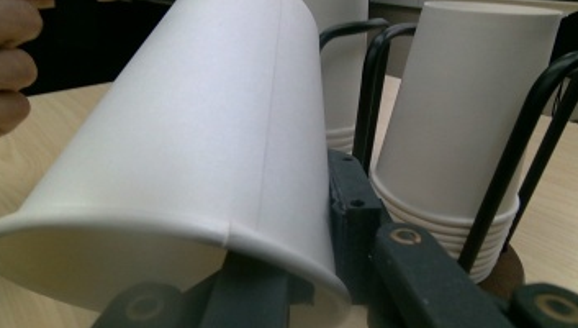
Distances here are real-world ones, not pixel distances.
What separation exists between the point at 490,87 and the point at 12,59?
0.208 metres

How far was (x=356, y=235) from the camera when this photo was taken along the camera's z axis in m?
0.073

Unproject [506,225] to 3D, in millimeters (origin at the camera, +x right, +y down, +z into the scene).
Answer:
(107, 30, 176)

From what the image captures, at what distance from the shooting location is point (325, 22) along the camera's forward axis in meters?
0.198

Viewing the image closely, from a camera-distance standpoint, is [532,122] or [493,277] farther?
[493,277]

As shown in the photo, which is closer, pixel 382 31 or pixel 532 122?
pixel 532 122

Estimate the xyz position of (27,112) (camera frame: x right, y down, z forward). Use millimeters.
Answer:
(-130, -26, 172)

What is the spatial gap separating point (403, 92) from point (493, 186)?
0.058 meters

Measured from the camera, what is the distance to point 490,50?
0.137 meters

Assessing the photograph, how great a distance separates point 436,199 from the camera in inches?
6.54

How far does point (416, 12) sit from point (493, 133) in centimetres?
160.0

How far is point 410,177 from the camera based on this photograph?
172 mm

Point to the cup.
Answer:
(182,150)

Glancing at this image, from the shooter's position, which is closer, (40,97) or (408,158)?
(408,158)

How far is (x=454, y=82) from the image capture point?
14.7cm

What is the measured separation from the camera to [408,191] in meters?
0.173

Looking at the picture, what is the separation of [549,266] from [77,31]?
29.9 centimetres

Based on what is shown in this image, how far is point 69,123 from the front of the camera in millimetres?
370
